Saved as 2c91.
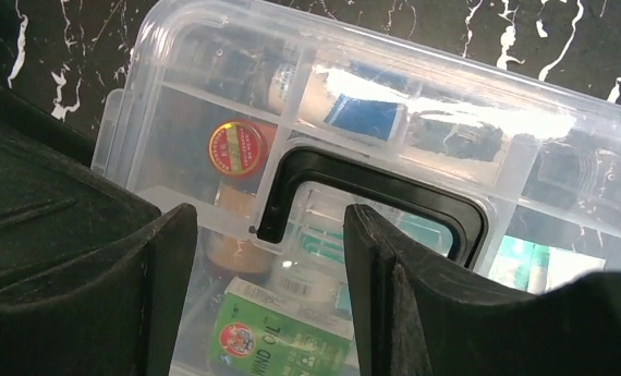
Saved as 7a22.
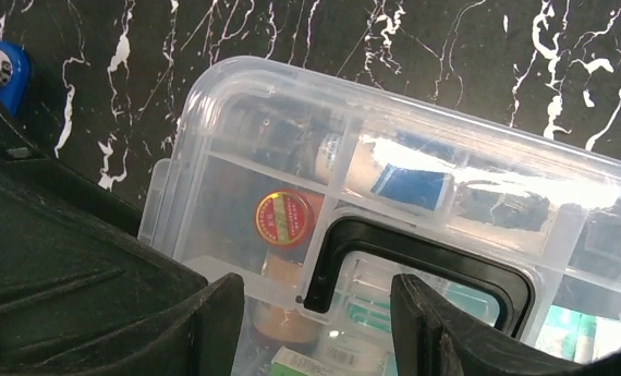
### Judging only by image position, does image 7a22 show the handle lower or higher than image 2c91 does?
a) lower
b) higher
a)

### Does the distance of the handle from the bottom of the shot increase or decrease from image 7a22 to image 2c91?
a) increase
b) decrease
a)

